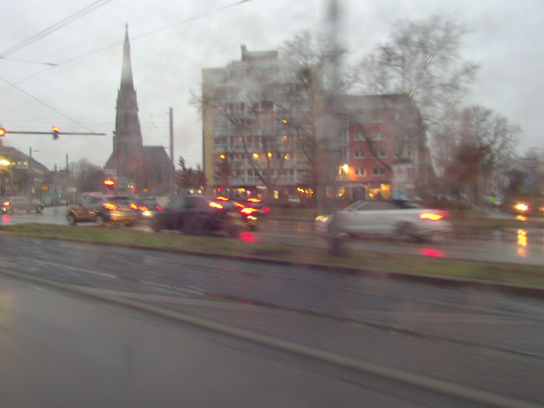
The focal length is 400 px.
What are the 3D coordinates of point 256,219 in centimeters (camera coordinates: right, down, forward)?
(-69, 66, 1781)

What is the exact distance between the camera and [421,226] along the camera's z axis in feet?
43.5

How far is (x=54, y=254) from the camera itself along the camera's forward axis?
10284mm

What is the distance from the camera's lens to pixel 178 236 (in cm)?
1377

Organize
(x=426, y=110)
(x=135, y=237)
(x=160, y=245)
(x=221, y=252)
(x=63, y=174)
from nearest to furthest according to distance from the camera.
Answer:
1. (x=221, y=252)
2. (x=160, y=245)
3. (x=135, y=237)
4. (x=426, y=110)
5. (x=63, y=174)

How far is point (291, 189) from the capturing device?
67.7 m

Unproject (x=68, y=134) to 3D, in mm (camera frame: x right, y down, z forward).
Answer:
(-14030, -4618, 26436)

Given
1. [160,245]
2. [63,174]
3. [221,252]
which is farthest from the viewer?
[63,174]

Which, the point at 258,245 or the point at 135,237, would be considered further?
the point at 135,237

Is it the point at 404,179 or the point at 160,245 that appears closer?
the point at 160,245

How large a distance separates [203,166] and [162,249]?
47.2m

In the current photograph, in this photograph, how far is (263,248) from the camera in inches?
417

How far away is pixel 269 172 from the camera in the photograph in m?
53.5

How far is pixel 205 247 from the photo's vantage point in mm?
10558

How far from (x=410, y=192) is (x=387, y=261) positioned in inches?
932

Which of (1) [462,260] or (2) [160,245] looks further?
(2) [160,245]

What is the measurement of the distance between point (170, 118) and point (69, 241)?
28.6 m

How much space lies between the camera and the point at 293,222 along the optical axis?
2643cm

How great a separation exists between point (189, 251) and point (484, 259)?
6.48m

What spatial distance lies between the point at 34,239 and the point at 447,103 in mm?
42767

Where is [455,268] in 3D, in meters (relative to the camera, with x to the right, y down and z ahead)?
(3.29, 1.12, 7.68)

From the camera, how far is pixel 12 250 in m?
11.3

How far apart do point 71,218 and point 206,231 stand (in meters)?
9.86
